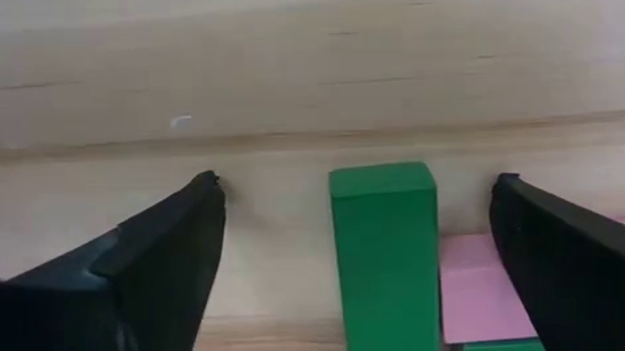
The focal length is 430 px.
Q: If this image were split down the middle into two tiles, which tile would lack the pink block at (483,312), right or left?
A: left
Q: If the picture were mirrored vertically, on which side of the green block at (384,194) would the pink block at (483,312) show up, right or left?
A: right
